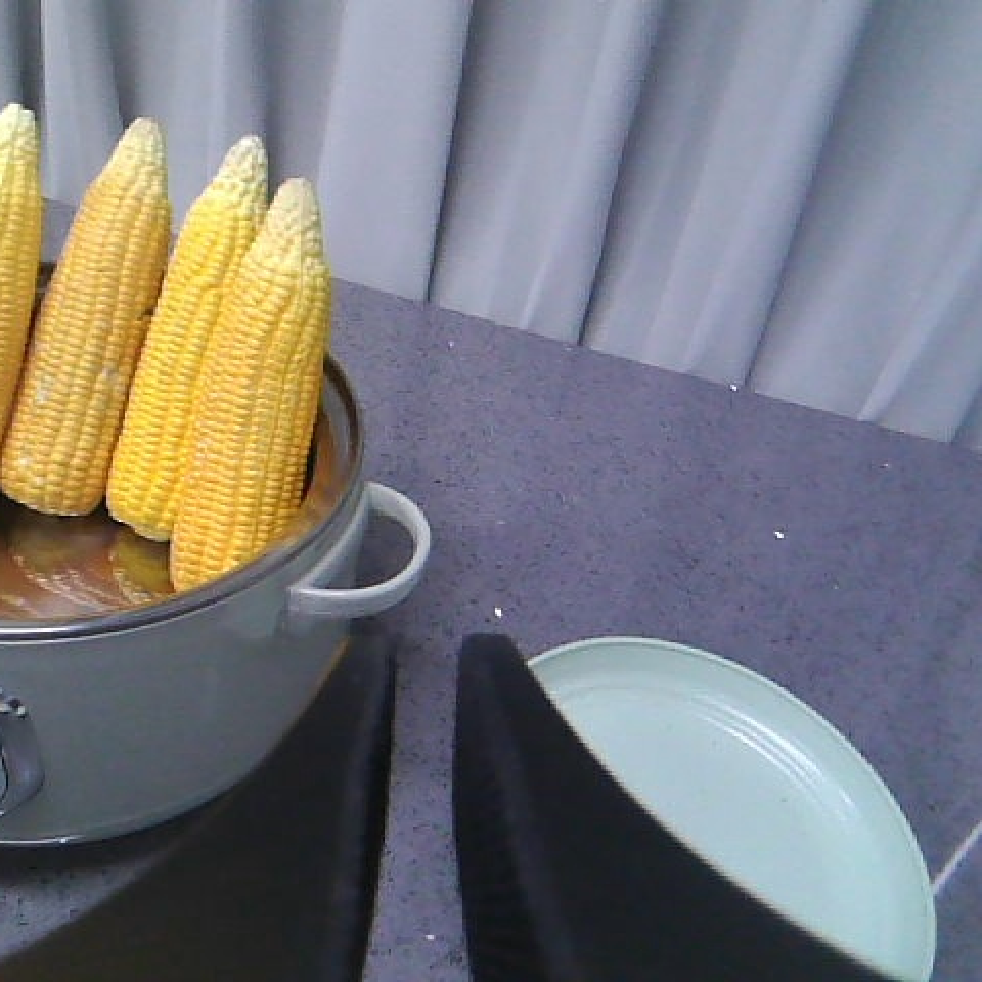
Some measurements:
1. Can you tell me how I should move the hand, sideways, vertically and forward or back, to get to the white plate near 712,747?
Right by 13.4 cm / down by 22.1 cm / forward by 28.4 cm
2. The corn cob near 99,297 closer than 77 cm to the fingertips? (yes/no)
Yes
